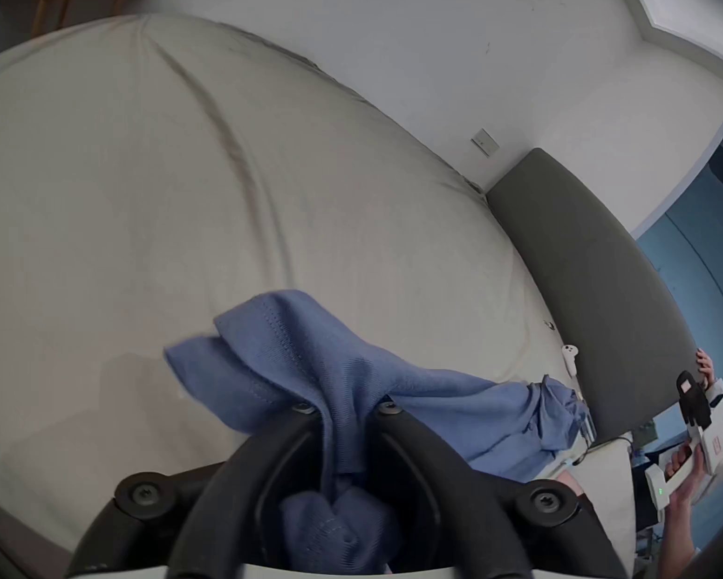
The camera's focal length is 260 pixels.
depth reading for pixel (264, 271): 205 millimetres
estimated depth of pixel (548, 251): 1029 millimetres
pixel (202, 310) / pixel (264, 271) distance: 63 millimetres
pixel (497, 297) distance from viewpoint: 536 millimetres
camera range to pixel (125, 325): 115 millimetres
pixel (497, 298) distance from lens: 536 millimetres
